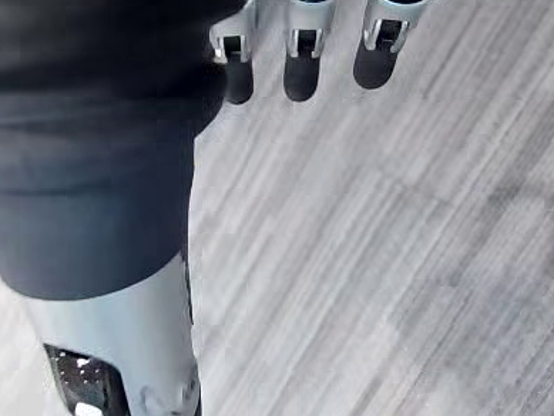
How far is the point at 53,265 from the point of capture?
6.0 cm

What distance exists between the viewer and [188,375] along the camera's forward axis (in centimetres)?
8.0

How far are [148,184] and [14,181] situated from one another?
17mm

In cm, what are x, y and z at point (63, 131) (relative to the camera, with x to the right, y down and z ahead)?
(-2.6, -0.9, 4.9)

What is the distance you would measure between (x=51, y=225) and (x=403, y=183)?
0.64 meters

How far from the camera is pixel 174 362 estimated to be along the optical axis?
74 mm

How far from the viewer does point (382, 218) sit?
66.0 cm

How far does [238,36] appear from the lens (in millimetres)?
164

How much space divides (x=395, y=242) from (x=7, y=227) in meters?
0.62

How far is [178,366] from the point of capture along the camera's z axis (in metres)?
0.08

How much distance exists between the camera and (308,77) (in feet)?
0.74

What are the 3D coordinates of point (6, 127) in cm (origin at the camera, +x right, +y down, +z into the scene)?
(-3.4, -1.0, 5.0)

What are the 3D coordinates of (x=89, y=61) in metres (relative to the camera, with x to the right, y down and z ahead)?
(-0.021, -0.016, 0.045)

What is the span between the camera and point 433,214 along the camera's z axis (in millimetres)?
614

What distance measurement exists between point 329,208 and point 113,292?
666 millimetres

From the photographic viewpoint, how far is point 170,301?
70 mm

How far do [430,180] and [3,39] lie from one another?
635 millimetres
